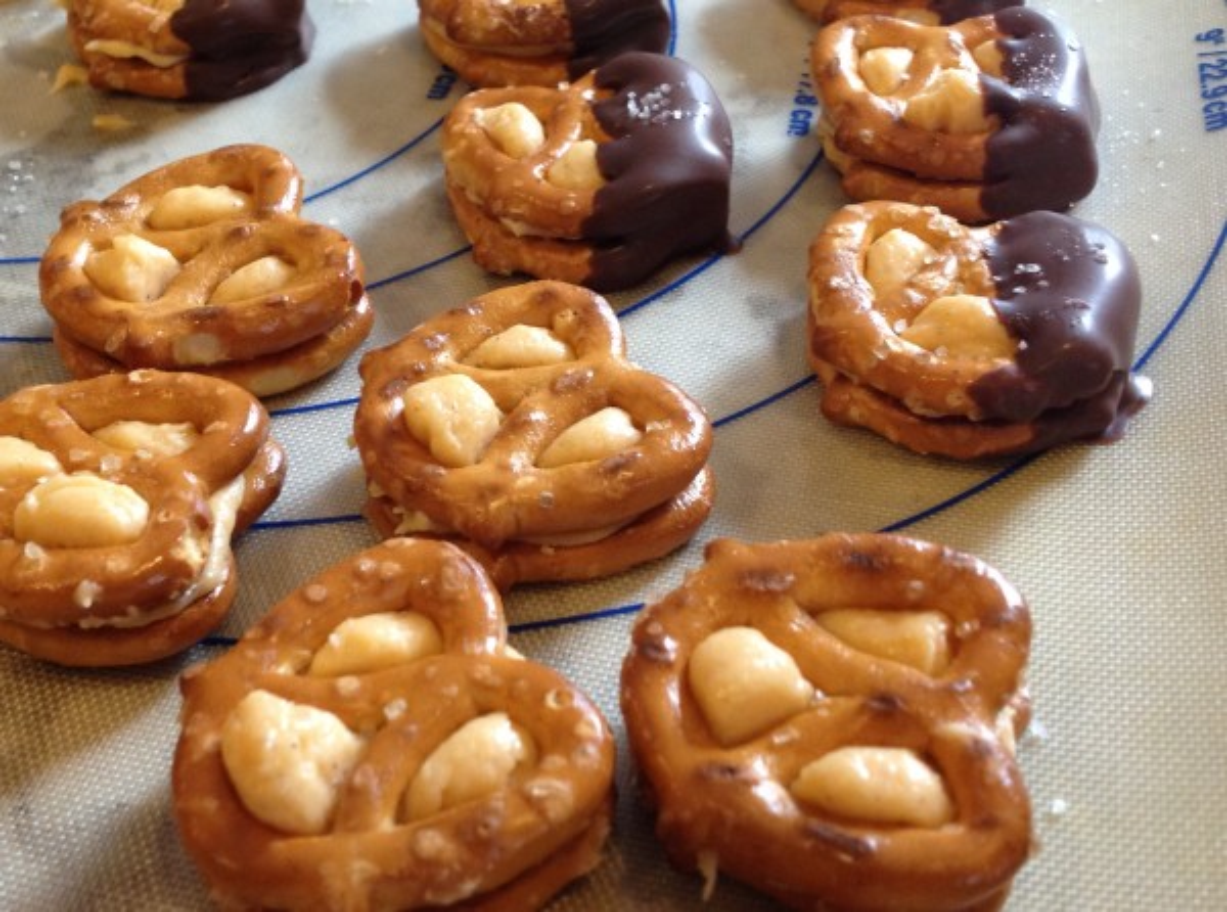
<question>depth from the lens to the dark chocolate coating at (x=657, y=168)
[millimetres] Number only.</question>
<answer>306</answer>
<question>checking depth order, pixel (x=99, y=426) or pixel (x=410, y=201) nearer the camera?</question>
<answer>pixel (x=99, y=426)</answer>
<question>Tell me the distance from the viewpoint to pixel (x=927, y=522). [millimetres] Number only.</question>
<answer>280</answer>
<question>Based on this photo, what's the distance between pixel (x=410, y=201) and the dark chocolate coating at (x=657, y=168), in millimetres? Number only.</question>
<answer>47</answer>
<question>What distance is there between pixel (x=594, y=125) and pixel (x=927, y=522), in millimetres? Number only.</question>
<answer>83</answer>
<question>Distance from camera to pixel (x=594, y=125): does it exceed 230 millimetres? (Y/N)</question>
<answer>Y.</answer>
